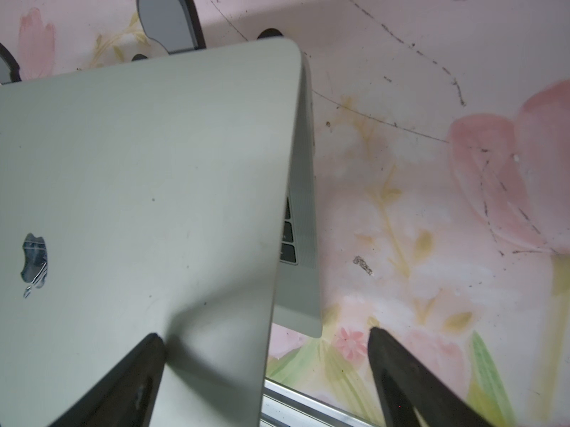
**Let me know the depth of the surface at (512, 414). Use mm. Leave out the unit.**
191

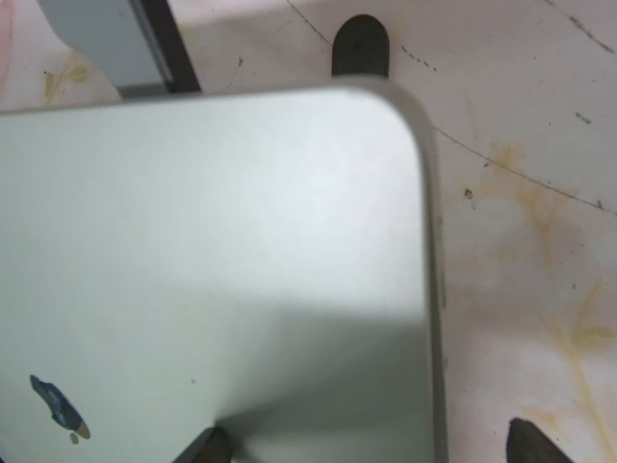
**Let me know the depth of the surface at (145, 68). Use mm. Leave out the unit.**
76

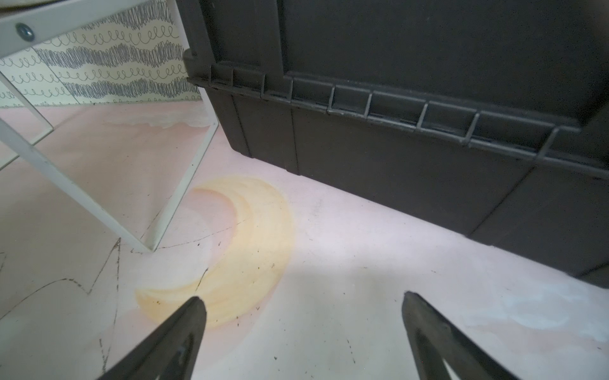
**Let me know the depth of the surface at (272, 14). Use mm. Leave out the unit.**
137

